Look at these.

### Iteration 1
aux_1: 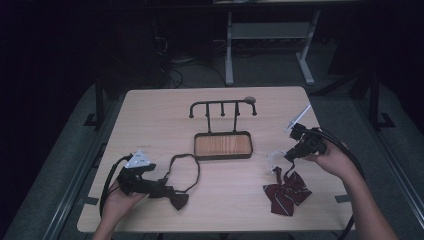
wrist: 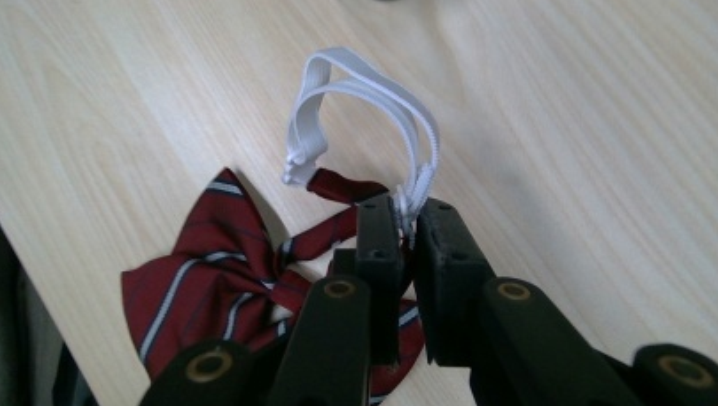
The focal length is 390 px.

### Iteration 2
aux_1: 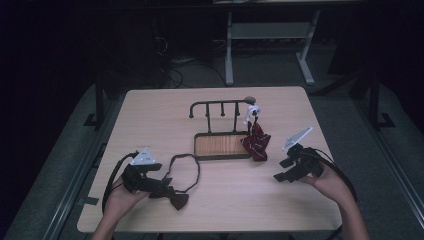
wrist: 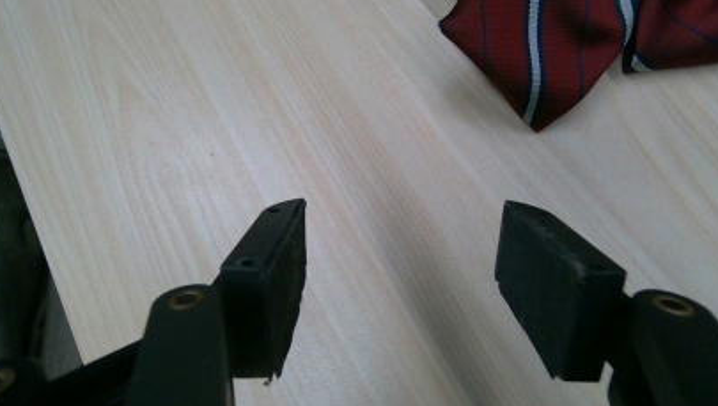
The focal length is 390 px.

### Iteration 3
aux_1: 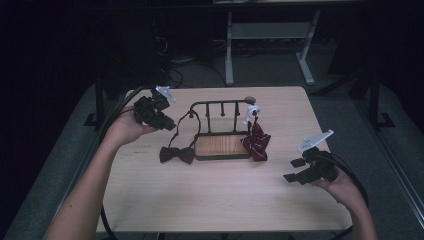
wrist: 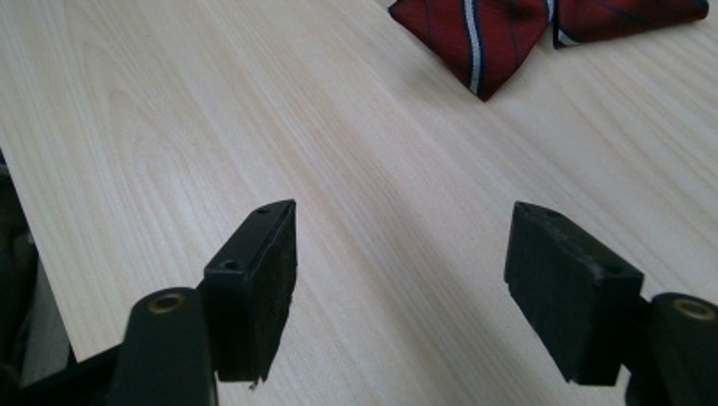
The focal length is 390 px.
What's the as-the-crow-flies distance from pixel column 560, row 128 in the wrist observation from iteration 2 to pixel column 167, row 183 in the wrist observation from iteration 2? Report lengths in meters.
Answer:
I get 0.178 metres.
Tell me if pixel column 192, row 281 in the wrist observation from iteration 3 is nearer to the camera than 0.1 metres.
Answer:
No
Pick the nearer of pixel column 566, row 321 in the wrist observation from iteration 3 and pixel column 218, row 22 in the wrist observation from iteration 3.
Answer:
Should be pixel column 566, row 321 in the wrist observation from iteration 3.
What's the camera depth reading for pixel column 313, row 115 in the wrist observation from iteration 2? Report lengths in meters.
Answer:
I'd estimate 0.178 metres.
